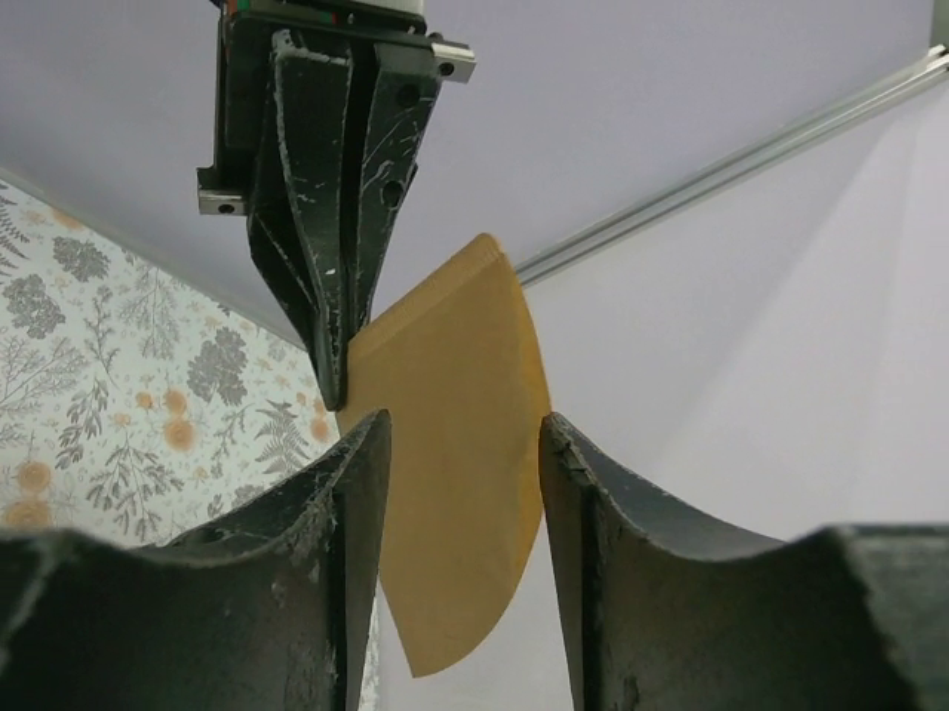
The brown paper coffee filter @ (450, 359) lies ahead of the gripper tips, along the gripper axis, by 26mm.
